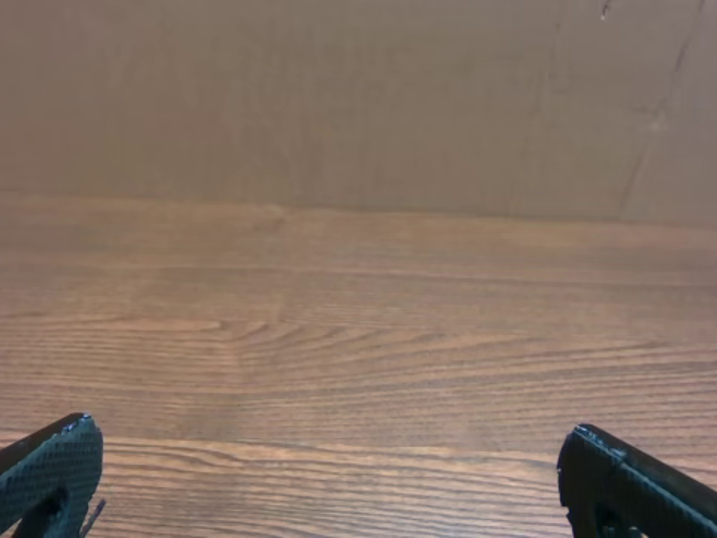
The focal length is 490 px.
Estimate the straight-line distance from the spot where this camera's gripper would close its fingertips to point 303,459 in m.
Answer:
0.208

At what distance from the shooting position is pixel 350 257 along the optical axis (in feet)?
1.647

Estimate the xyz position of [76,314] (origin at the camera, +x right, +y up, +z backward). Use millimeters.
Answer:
(-232, -37, -386)

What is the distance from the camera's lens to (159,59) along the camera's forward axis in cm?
50.9

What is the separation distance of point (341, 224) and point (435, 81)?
189 millimetres

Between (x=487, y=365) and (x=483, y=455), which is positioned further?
(x=487, y=365)

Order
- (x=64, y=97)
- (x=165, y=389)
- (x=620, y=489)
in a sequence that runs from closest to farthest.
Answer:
(x=620, y=489), (x=165, y=389), (x=64, y=97)

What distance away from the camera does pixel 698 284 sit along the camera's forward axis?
1.660 ft

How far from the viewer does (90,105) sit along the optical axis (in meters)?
0.531

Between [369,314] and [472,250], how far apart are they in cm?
17.5

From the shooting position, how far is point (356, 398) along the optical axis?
33.2 centimetres

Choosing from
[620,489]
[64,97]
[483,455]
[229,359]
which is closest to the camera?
[620,489]

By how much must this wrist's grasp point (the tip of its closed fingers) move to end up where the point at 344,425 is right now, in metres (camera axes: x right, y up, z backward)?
(-0.004, -0.066, -0.215)

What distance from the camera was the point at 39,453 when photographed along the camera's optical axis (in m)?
0.073

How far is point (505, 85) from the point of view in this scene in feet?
1.771

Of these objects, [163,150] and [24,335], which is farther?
[163,150]

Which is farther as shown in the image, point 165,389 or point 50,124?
point 50,124

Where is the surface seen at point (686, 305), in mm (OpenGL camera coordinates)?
(309, -35, -470)

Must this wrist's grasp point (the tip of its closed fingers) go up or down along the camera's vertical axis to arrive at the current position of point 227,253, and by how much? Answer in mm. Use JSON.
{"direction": "up", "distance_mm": 50}

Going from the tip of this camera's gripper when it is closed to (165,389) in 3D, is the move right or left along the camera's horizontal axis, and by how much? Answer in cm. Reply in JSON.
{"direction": "left", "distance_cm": 12.6}

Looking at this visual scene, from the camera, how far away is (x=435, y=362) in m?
0.370

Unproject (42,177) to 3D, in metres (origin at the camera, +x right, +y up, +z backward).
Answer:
(-0.389, 0.113, -0.574)

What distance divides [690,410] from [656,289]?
0.580 feet

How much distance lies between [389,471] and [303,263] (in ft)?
0.806

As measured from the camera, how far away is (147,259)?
18.48 inches

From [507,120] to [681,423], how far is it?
35.7 centimetres

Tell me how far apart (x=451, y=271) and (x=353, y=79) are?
0.767ft
